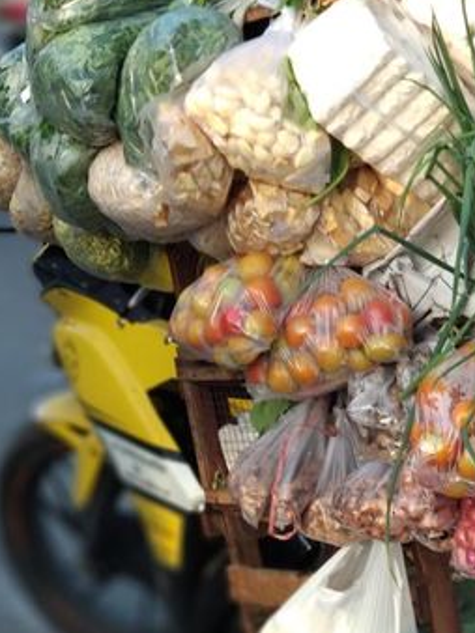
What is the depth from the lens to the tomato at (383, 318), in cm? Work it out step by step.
Opposite edges: (360, 313), (405, 313)
Actual size across the view ≈ 5.4 cm
Apparent size = 405 - 360 = 45 px
Focal length ≈ 1490 px
Depth = focal length * actual size / apparent size = 1490 * 5.4 / 45 = 178.8 cm
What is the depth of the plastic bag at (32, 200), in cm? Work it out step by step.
Opposite edges: (19, 174), (51, 238)
Actual size across the view ≈ 10.1 cm
Apparent size = sqrt((51 - 19)^2 + (238 - 174)^2) = 72 px
Depth = focal length * actual size / apparent size = 1490 * 10.1 / 72 = 209.0 cm
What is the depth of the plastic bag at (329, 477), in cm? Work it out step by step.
Opposite edges: (336, 407), (330, 545)
Actual size across the view ≈ 17.6 cm
Apparent size = sqrt((336 - 330)^2 + (545 - 407)^2) = 138 px
Depth = focal length * actual size / apparent size = 1490 * 17.6 / 138 = 190.0 cm
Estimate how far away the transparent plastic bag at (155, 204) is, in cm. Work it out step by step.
Opposite edges: (90, 163), (210, 223)
Actual size across the view ≈ 16.7 cm
Apparent size = sqrt((210 - 90)^2 + (223 - 163)^2) = 134 px
Depth = focal length * actual size / apparent size = 1490 * 16.7 / 134 = 185.7 cm
